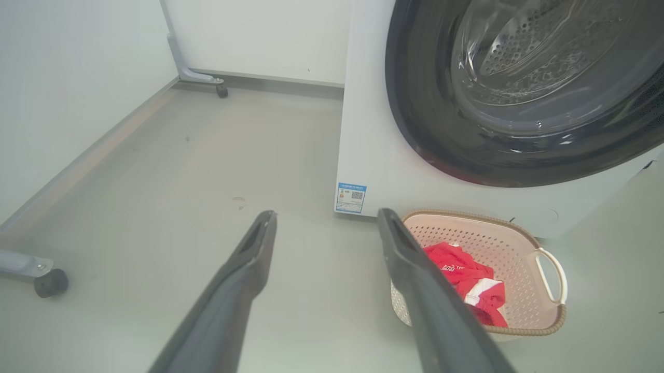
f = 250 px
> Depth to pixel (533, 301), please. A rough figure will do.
49 centimetres
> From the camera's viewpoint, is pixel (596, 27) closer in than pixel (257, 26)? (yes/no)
yes
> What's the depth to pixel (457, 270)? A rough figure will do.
54 centimetres
